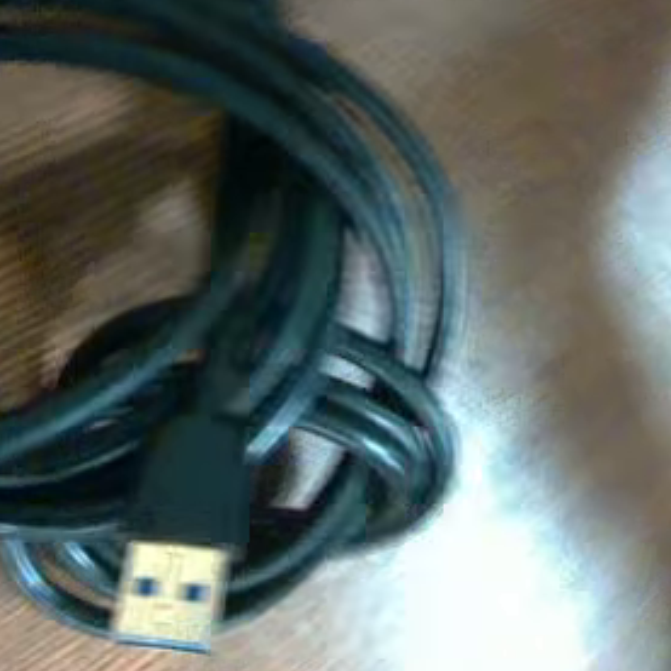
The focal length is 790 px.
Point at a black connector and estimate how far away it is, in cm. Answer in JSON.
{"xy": [190, 517], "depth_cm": 10.1}
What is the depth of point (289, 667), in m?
0.187
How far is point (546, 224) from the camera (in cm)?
19.5
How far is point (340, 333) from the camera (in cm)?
13.5
